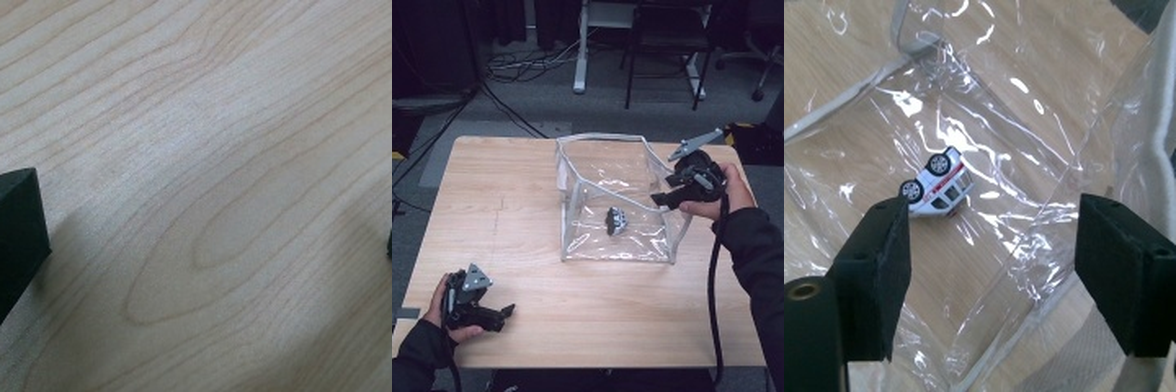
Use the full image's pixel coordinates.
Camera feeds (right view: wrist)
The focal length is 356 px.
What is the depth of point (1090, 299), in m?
0.277
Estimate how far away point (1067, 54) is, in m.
0.352
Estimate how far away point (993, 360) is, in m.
0.253
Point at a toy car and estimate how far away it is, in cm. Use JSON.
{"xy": [939, 188], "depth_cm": 25.0}
